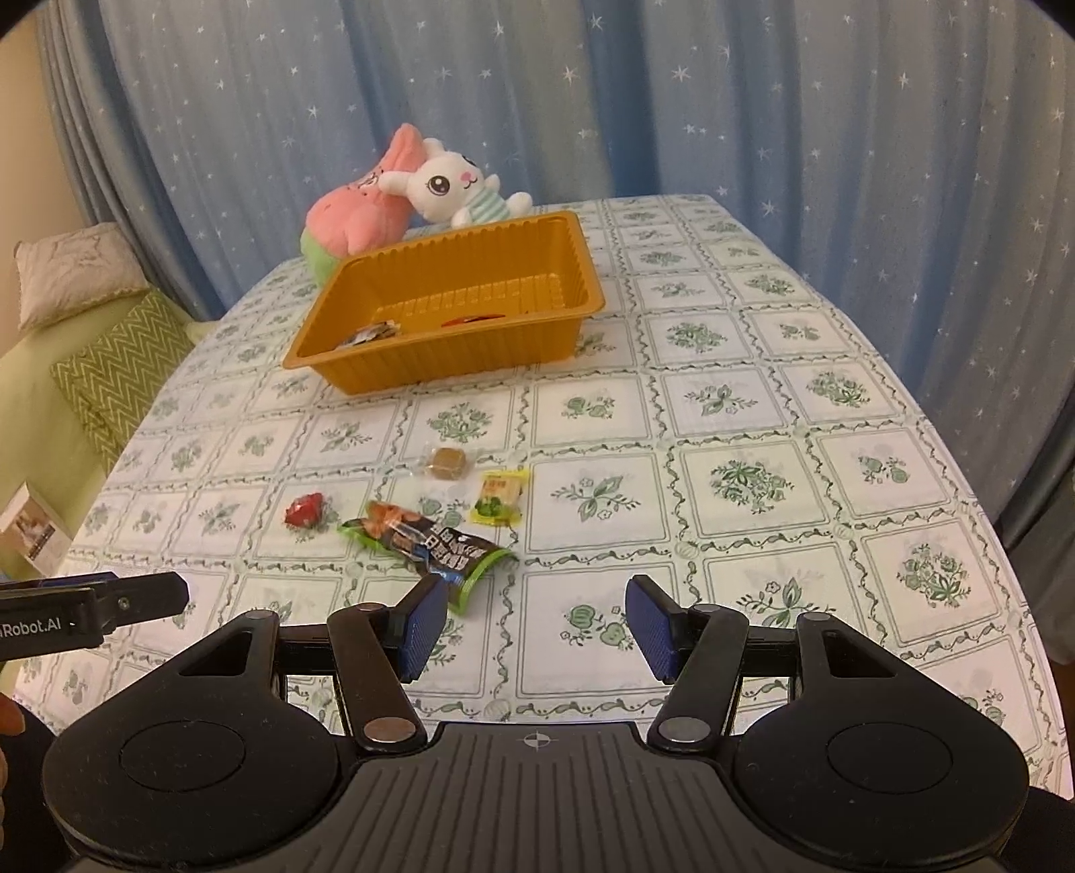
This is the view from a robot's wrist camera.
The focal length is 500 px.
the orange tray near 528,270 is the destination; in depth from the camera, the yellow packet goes farther
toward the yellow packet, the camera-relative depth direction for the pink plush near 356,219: closer
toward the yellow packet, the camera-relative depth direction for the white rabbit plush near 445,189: closer
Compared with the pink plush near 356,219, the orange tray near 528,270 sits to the right in the photo.
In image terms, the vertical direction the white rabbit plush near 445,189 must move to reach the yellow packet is down.
